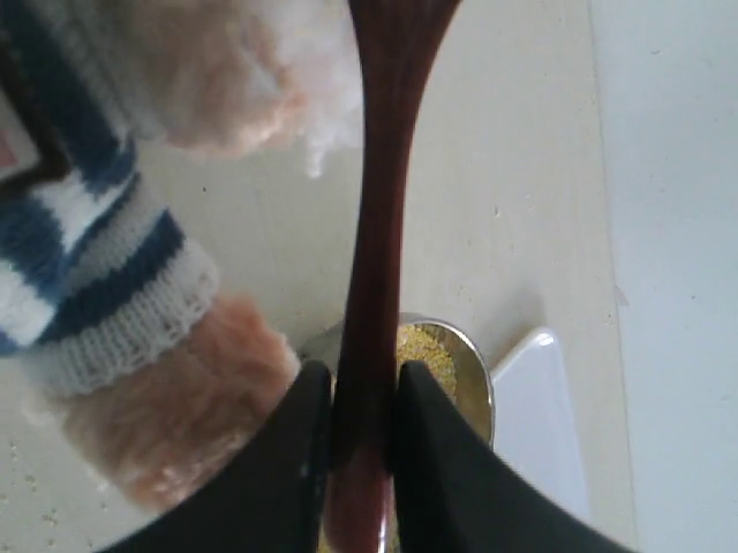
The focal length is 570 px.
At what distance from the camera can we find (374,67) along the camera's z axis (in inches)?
4.05

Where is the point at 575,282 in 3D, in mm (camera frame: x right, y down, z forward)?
(177, 25, 484)

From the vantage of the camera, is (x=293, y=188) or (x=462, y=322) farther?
(x=462, y=322)

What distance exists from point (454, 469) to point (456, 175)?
0.296 metres

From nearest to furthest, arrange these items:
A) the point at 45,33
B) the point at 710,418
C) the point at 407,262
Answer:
the point at 45,33
the point at 407,262
the point at 710,418

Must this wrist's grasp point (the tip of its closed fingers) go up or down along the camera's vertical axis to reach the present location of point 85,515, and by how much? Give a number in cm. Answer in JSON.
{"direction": "down", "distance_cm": 7.2}

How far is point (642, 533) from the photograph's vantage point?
65.0 centimetres

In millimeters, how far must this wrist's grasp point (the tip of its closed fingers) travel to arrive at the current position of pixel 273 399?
20

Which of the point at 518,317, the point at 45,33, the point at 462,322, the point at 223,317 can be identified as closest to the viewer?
the point at 45,33

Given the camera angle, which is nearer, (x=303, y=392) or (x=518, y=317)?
(x=303, y=392)

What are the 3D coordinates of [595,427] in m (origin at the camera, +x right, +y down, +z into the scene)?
(0.217, 0.166, 0.544)

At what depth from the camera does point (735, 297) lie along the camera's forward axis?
45.9cm

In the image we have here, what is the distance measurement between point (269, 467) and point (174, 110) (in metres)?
0.057

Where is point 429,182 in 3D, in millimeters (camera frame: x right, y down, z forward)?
(38, -43, 343)

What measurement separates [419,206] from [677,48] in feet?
0.775

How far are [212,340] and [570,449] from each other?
1.511ft

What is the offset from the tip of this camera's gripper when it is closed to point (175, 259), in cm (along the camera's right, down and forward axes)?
(-4.1, -3.0, 0.5)

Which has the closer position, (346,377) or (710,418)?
(346,377)

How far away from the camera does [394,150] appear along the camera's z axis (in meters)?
0.105

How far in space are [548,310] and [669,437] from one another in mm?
231

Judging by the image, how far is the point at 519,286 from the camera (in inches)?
16.71

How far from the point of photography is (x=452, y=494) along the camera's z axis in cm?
7.2

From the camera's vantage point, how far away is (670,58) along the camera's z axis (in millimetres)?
418

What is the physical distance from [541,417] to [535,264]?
13.0 centimetres

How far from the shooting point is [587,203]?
1.577 ft

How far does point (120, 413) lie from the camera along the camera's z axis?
0.112 metres

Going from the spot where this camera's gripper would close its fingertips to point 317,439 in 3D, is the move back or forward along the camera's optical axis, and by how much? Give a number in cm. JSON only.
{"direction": "back", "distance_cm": 3.4}
